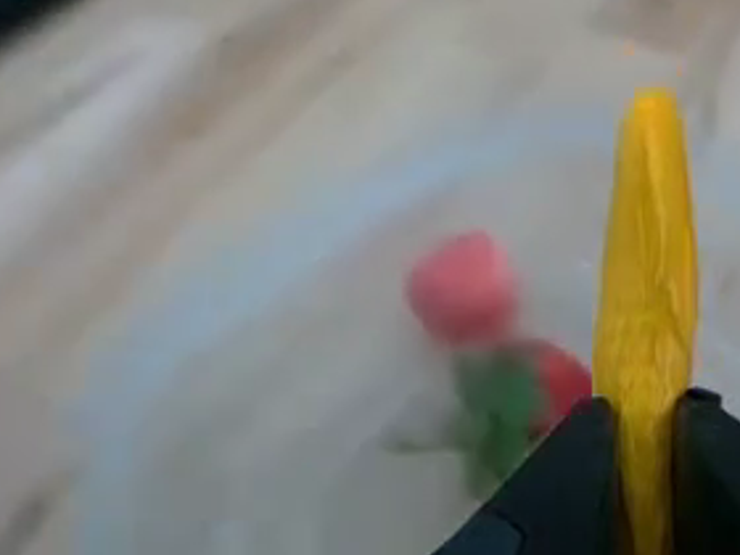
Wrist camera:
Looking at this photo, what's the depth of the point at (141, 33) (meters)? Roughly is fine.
Approximately 0.35 m.

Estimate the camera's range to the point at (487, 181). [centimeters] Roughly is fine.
Approximately 28 cm.

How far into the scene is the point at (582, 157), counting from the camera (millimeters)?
Approximately 282 mm.

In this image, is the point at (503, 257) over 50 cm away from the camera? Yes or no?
No.

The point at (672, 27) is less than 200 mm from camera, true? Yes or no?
No.

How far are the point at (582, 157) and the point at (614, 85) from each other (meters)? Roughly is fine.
Approximately 0.04 m.

